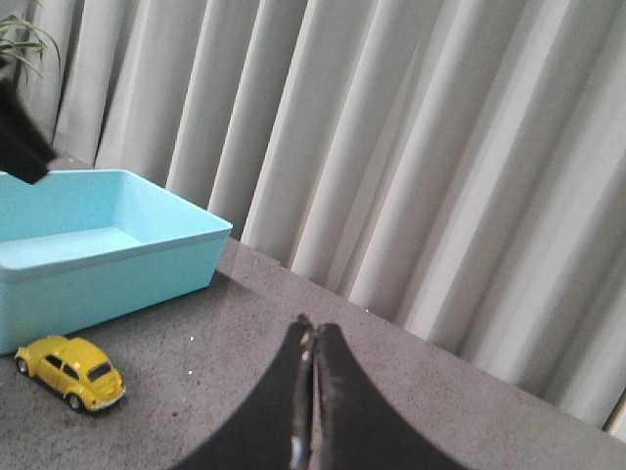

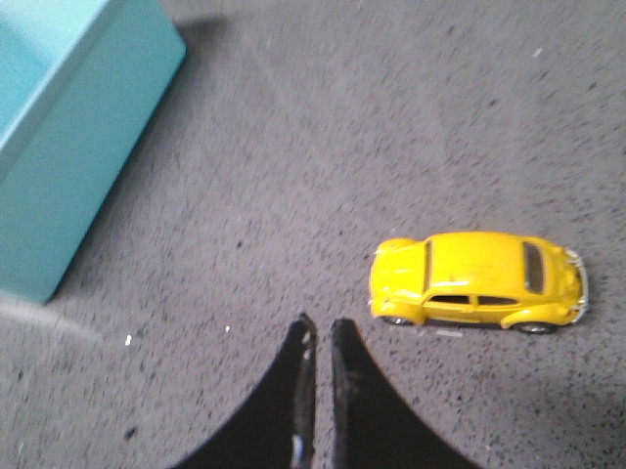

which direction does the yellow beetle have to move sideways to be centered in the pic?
Left.
